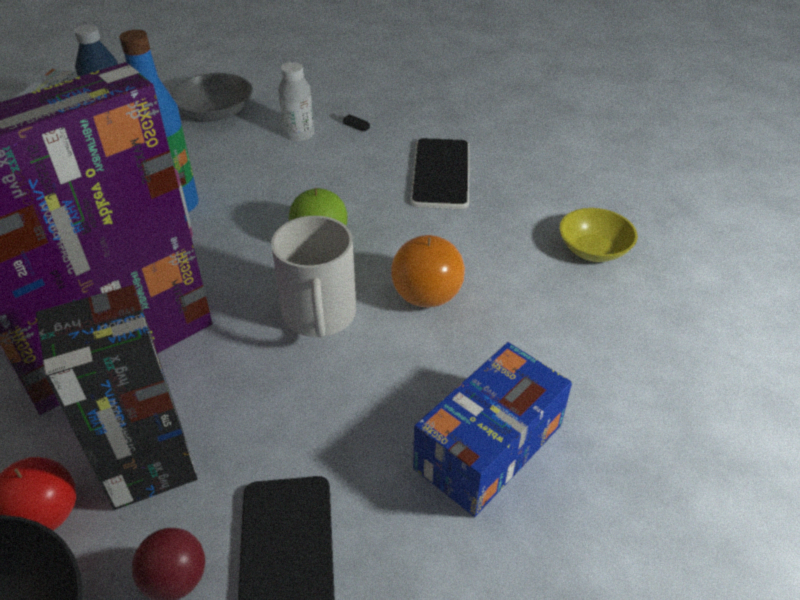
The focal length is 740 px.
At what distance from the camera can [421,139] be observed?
1.089 meters

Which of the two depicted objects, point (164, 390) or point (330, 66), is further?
point (330, 66)

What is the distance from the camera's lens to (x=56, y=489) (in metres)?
0.622

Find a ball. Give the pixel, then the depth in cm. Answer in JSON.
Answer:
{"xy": [168, 564], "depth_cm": 57.2}

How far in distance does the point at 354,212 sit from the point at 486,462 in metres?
0.455

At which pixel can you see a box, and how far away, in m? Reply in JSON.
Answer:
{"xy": [490, 427], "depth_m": 0.646}

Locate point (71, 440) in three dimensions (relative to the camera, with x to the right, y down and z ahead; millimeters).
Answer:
(-317, 136, 718)

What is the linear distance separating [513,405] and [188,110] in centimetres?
70.7

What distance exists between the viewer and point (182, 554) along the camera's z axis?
58.0 centimetres

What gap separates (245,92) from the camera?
1.164 meters

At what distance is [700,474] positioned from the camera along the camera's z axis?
27.27 inches

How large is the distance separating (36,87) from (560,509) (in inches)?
36.34

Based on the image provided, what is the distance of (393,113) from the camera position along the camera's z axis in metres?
1.158

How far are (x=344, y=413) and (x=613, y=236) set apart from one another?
1.378 ft

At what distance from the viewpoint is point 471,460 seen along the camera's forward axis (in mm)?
622

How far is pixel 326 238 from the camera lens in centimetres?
82.2

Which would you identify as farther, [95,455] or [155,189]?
[155,189]

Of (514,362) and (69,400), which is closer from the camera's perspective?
(69,400)

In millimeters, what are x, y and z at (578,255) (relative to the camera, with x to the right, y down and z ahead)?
(215, -54, 896)
